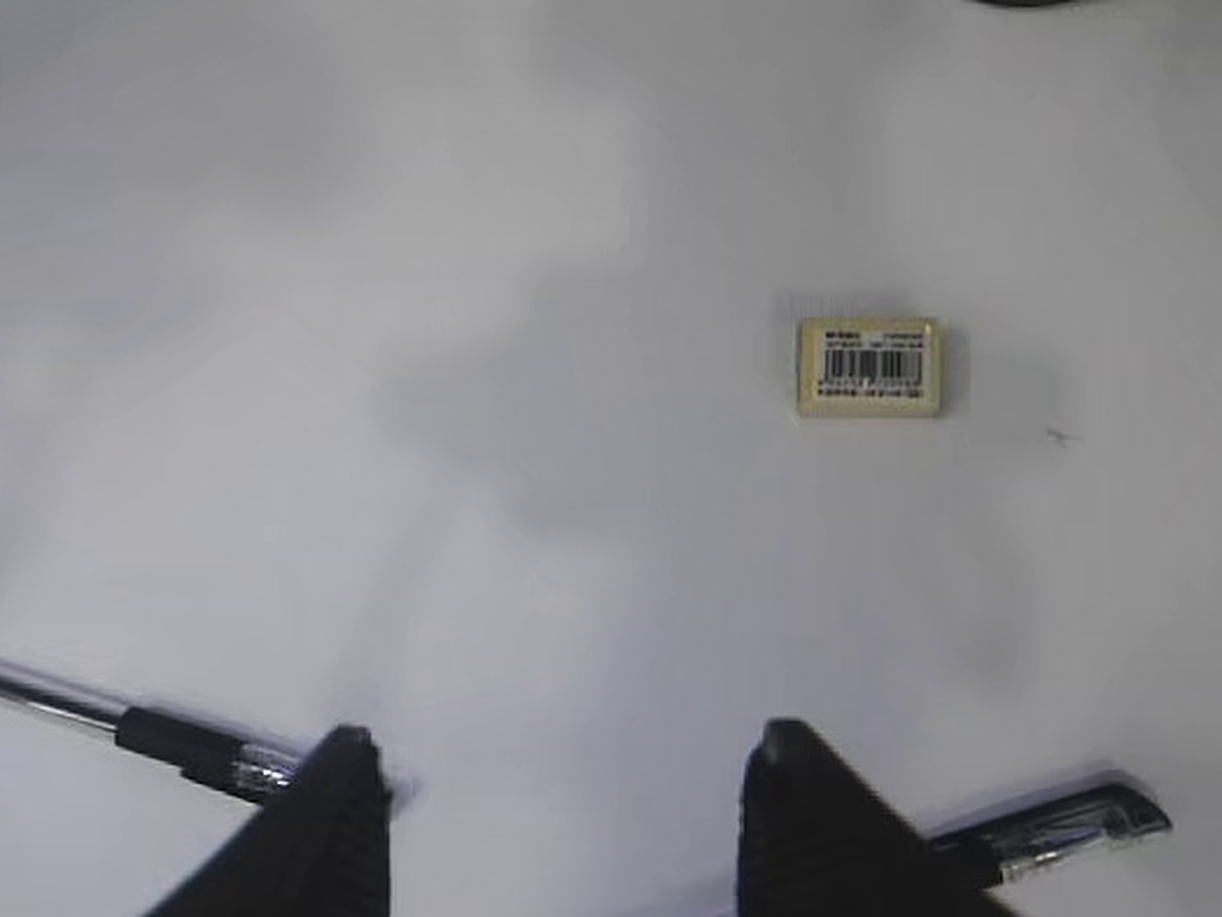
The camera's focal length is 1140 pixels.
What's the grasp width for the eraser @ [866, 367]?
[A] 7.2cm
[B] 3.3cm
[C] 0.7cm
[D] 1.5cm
[B] 3.3cm
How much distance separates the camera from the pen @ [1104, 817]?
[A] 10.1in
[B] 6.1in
[A] 10.1in
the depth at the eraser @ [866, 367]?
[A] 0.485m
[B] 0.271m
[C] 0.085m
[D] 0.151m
[B] 0.271m
